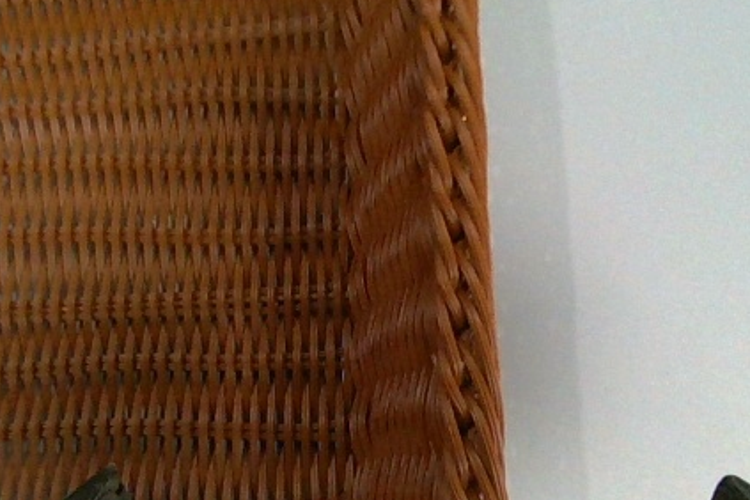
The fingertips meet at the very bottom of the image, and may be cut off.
The brown basket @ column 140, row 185 lies at roughly 22.1 cm from the camera.
Along its own axes, the gripper should go toward the brown basket by 7.7 cm to the left and 0.0 cm up.
